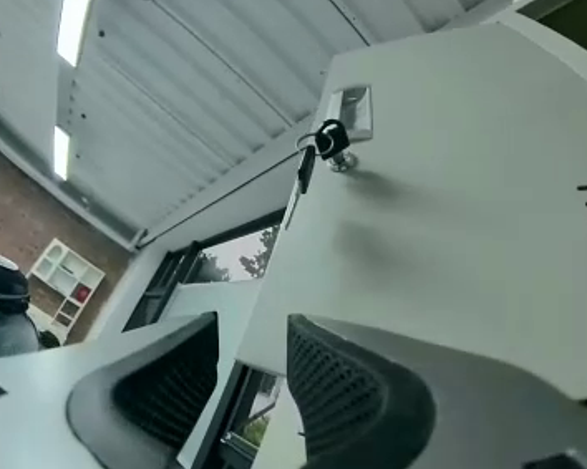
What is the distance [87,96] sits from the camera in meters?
1.887

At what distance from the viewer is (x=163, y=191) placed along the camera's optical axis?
307.5 centimetres

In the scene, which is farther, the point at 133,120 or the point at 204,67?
the point at 133,120

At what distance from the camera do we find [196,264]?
3132 mm

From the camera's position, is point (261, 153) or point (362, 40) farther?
point (261, 153)

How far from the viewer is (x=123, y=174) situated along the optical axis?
3.008 m

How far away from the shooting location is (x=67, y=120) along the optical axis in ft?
7.313

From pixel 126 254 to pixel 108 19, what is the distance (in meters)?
4.720

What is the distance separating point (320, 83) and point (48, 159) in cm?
525.2

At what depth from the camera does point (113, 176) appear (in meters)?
3.114

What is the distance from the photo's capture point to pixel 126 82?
5.511 ft

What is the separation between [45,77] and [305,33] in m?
3.133

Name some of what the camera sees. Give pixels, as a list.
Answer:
- door [504,211]

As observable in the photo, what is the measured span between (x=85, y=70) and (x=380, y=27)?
2.645 meters

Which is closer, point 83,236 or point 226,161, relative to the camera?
point 226,161

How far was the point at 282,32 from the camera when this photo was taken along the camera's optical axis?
1229mm

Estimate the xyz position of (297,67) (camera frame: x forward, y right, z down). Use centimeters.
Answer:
(141.6, 6.6, -107.0)

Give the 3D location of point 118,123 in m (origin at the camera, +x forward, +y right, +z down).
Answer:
(2.149, -1.903, -1.190)
